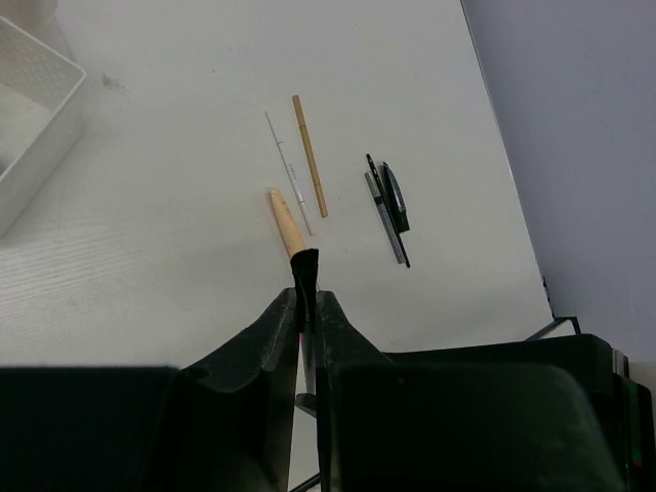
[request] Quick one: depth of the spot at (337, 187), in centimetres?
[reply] 50.0 cm
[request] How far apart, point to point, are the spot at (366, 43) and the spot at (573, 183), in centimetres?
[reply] 43.0 cm
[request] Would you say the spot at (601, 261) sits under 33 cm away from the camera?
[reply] No
